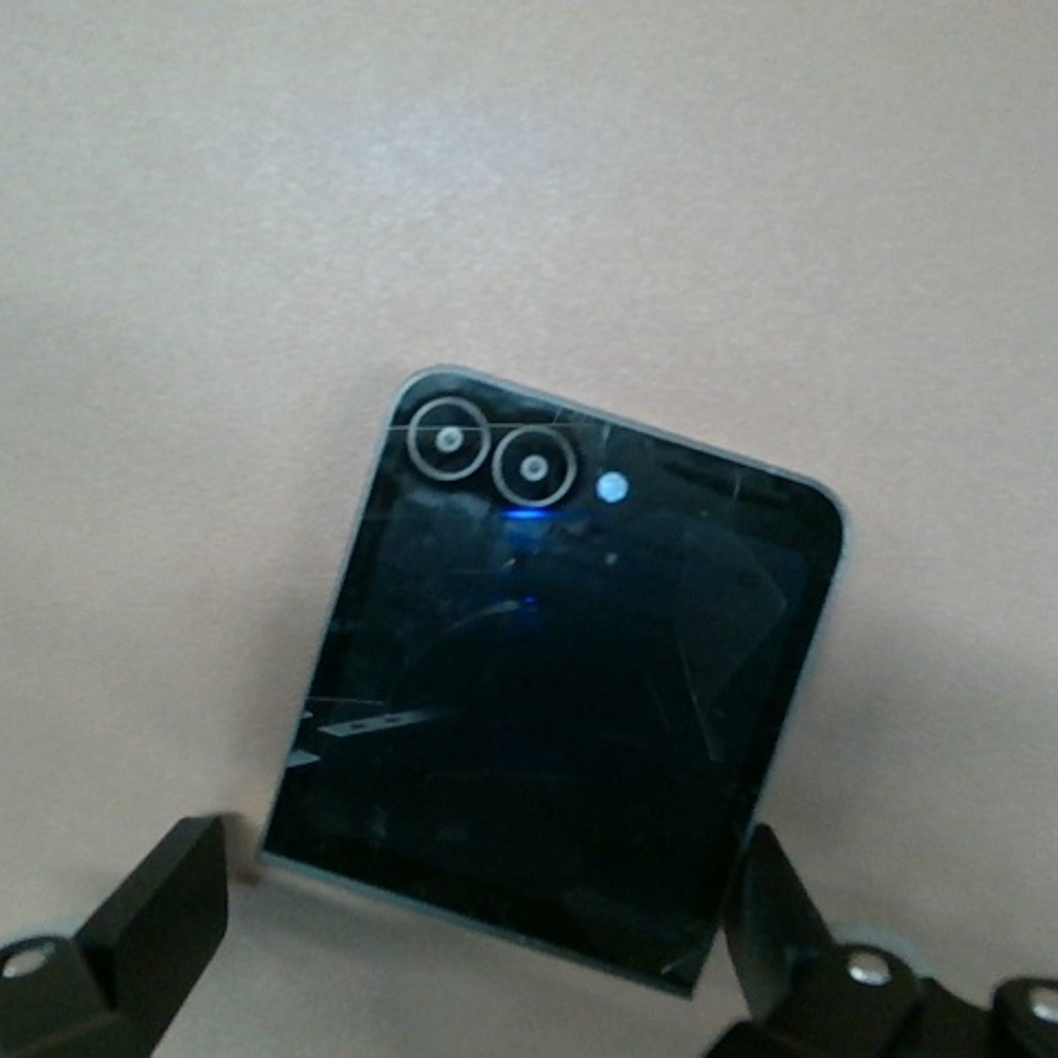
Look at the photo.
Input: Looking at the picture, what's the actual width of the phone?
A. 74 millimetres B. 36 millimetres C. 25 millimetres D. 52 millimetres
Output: A.
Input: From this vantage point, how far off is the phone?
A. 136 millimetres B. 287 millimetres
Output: A.
